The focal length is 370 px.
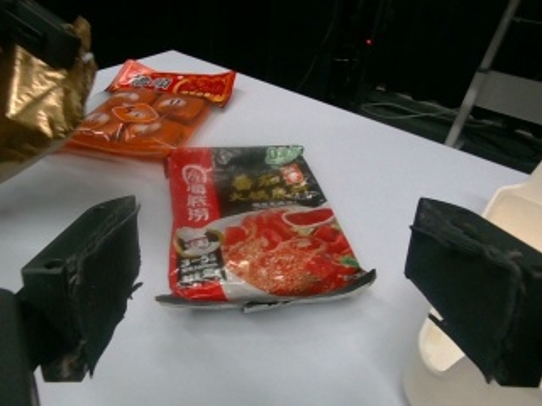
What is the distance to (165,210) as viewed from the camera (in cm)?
34.1

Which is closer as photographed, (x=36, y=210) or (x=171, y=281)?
(x=171, y=281)

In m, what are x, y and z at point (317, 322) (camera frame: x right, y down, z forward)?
(0.032, 0.085, 0.266)

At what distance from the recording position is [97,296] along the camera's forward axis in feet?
0.232

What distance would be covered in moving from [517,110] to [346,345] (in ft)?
5.433

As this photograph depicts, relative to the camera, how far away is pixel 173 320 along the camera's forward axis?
0.830ft

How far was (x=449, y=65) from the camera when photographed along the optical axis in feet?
6.629

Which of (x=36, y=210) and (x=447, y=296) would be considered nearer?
(x=447, y=296)

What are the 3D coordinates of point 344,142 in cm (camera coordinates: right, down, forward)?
(9.2, -7.6, 47.8)

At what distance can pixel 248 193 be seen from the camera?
350 mm

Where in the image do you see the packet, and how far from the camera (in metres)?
(5, 109), 0.218 metres

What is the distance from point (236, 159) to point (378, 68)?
211.2 centimetres

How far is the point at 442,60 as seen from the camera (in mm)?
2024

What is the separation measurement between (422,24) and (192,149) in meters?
2.031

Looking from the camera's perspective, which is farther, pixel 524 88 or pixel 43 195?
pixel 524 88

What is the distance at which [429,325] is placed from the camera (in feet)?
0.705

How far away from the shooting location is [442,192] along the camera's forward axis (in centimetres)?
41.1

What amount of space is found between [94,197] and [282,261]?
20.8cm
